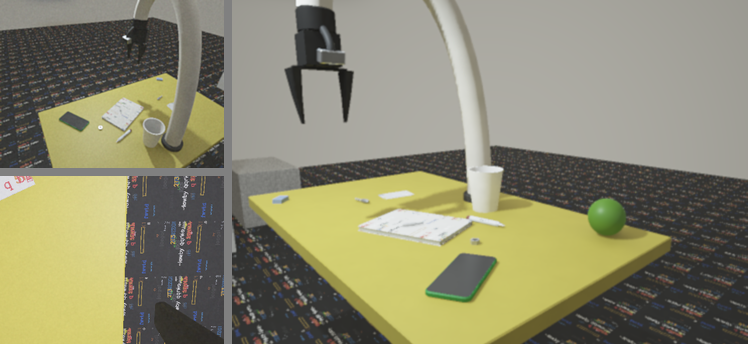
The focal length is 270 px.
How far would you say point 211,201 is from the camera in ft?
3.309

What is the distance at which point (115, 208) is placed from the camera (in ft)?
1.094

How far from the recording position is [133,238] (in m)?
0.986

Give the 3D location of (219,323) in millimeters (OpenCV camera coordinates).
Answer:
(394, 236, 1131)

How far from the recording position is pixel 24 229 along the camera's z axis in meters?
0.317

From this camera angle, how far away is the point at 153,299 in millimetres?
1057

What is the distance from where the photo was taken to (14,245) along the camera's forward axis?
320 mm

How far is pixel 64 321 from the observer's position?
356 mm

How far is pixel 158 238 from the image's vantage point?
1.004 meters

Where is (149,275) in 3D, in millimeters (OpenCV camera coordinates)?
(132, 54, 1031)

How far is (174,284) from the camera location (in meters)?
1.058
